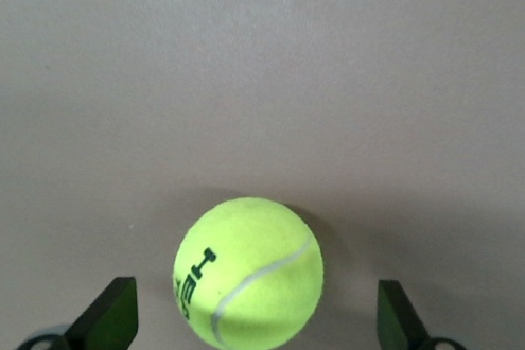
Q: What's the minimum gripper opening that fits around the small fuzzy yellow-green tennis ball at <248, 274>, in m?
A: 0.062 meters
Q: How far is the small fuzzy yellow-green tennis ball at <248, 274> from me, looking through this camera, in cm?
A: 15.3 centimeters
